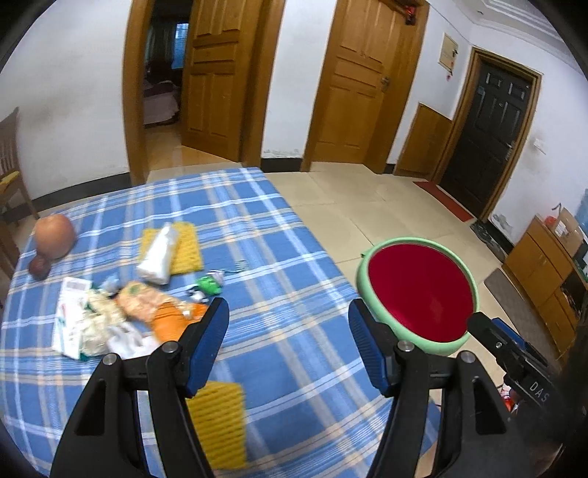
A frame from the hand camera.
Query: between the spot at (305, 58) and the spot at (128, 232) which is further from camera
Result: The spot at (305, 58)
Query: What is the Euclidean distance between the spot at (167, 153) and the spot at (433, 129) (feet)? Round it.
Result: 9 feet
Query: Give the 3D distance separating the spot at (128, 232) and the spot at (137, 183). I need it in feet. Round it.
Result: 5 feet
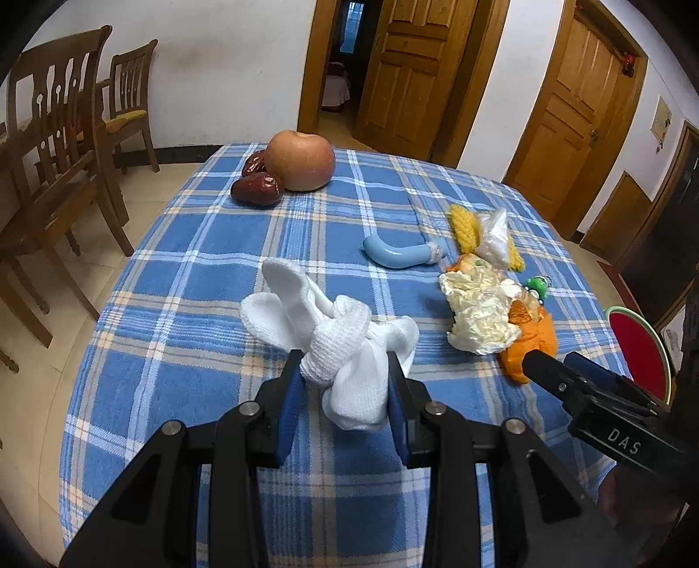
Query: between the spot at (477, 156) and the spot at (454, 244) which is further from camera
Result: The spot at (477, 156)
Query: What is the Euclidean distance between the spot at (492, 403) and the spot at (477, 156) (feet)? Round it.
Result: 5 feet
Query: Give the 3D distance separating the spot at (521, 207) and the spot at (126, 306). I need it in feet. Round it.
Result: 2 feet
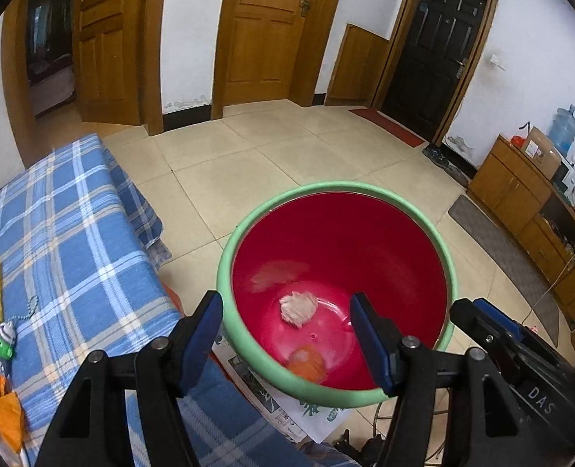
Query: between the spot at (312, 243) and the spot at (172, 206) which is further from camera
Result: The spot at (172, 206)
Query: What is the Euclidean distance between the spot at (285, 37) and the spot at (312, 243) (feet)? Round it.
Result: 7 feet
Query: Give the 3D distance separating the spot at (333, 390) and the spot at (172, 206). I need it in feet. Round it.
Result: 3 feet
